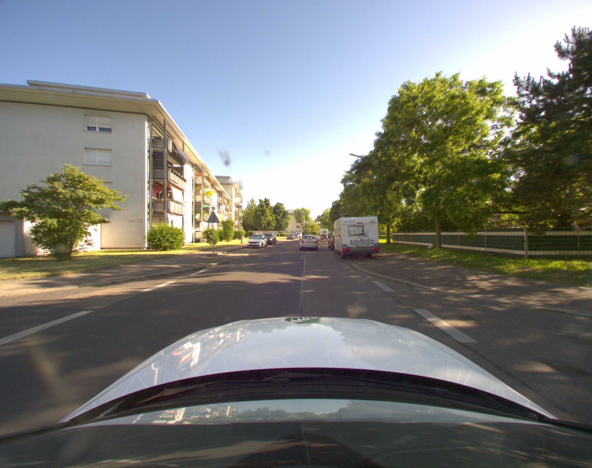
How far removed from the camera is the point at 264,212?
2057 inches

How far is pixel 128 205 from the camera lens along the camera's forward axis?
18974 mm

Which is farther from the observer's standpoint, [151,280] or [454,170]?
[454,170]

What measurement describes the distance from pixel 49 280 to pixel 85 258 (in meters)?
5.15

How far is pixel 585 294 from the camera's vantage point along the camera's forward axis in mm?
5260

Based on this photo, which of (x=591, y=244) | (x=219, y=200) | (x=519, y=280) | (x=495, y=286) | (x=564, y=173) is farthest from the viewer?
(x=219, y=200)

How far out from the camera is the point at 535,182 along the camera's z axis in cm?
855

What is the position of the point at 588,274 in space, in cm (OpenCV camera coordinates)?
(878, 124, 674)

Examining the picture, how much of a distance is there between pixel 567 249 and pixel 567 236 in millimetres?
674

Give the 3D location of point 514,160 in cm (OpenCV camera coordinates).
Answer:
(871, -290, 902)

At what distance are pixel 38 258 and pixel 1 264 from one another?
2.61m

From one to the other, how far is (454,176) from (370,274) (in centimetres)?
753

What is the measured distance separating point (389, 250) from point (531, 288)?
11.6 m

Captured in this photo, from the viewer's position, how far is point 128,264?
1041 cm

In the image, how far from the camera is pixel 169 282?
7438mm

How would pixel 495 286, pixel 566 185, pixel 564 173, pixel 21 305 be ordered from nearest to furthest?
pixel 21 305 < pixel 495 286 < pixel 564 173 < pixel 566 185

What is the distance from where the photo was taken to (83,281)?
7.44 m

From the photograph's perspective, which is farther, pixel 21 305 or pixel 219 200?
pixel 219 200

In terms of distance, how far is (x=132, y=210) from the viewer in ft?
62.2

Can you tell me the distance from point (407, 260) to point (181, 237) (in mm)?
16491

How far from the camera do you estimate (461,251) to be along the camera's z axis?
13.5m

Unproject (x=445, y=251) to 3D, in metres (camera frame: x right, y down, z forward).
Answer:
(8.88, 1.14, 13.57)
